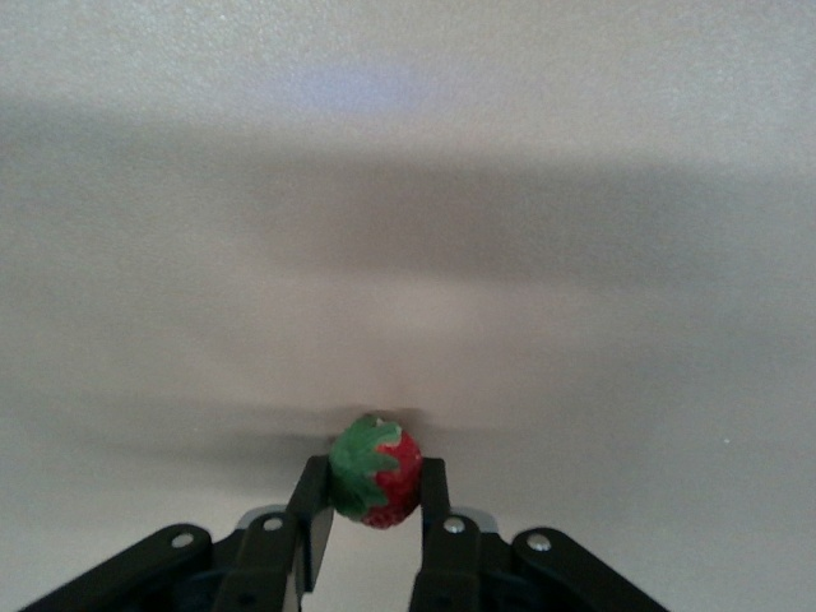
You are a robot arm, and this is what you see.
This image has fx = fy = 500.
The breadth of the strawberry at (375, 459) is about 1.0 inches.
